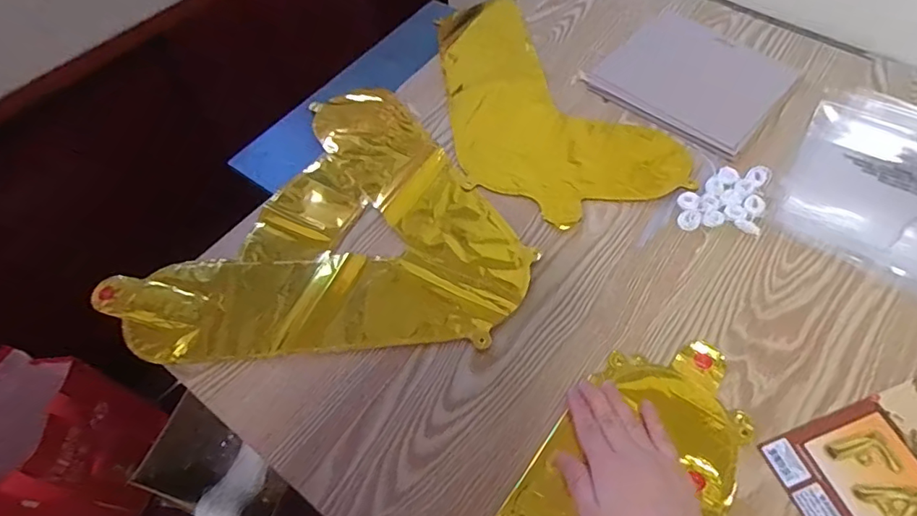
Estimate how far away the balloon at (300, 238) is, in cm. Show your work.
Edge pixels: (96, 285), (530, 285)
Actual span ≈ 43.3 cm
Apparent span = 530 − 96 = 434 px
Focal length ≈ 540 px
Depth = focal length × actual span ÷ apparent span = 540 × 43.3 ÷ 434 = 53.9 cm
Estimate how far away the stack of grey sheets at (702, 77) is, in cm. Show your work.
Edge pixels: (581, 78), (797, 76)
Actual span ≈ 26.3 cm
Apparent span = √((797 − 581)² + (78 − 76)²) = 216 px
Depth = focal length × actual span ÷ apparent span = 540 × 26.3 ÷ 216 = 65.8 cm
